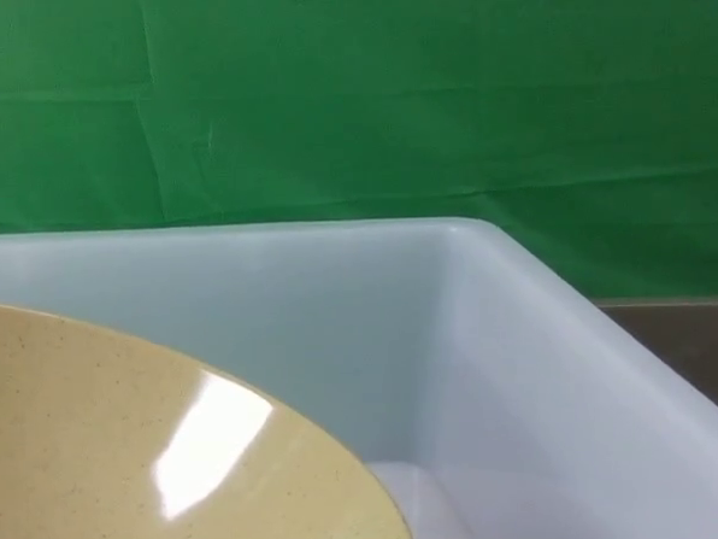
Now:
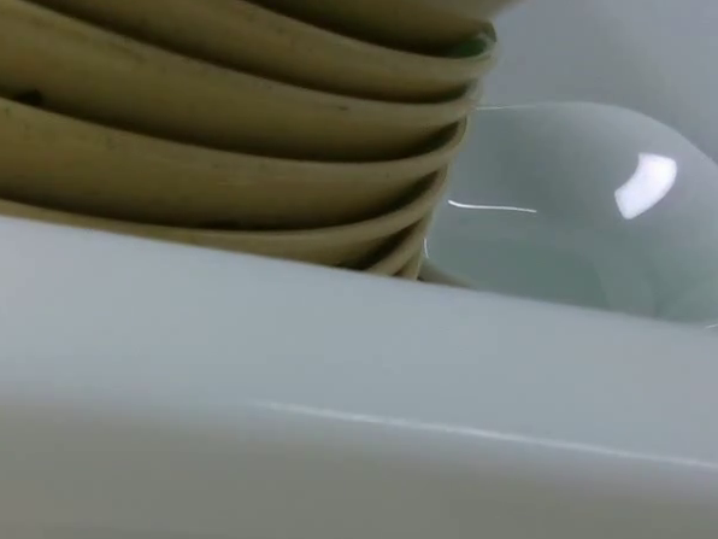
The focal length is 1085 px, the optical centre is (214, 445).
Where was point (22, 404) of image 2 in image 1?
out of view
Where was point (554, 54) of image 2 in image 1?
[490, 455]
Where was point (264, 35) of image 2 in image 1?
out of view
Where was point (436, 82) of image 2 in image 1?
out of view
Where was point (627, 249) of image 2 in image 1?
out of view
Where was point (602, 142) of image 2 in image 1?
out of view
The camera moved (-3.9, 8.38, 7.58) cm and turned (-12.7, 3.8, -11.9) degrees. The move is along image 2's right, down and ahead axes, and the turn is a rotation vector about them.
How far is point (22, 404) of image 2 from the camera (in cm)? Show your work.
Match in image 1: out of view, so can't triangulate
Depth by eye ≈ 13.5 cm
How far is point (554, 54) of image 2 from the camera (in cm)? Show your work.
Match in image 1: (490, 455)
Lens distortion: small
Without the rotation = (490, 455) rotated by (12.7, -3.8, 11.9) degrees = (436, 264)
Disparity in y = 264 - 54 = 210 px
Pixels from centre = 264 - 445 = -181 px
Depth = (focal length × move down - pixels from centre × move ahead) / disparity = (1085 × 8.38 - (-181) × 7.58) / 210 = (9092.3 - (-1371.98)) / 210 = 10464.28 / 210 = 49.8 cm
